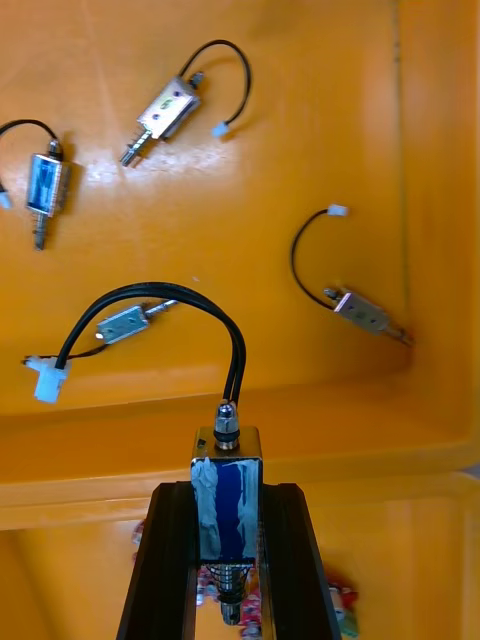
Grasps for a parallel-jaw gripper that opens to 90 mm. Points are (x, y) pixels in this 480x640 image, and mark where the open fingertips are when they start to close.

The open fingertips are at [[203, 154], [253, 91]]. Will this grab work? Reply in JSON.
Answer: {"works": true}

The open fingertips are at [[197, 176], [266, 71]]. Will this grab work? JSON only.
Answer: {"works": true}

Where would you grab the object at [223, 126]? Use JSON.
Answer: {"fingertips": [[202, 149], [257, 100]]}

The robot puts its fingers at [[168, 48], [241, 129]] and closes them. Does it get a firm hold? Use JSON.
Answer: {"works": false, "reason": "blocked"}

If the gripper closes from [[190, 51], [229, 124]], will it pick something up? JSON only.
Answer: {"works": false, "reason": "slips"}

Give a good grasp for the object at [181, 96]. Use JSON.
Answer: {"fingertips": [[132, 100], [181, 155]]}

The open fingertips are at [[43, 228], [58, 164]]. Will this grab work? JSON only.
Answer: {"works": false, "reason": "too_narrow"}

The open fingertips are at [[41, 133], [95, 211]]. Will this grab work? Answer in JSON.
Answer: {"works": false, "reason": "slips"}

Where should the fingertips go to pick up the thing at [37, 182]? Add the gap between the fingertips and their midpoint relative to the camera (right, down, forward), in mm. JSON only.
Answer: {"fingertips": [[19, 187], [82, 207]], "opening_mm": 38, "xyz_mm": [-102, -64, 221]}

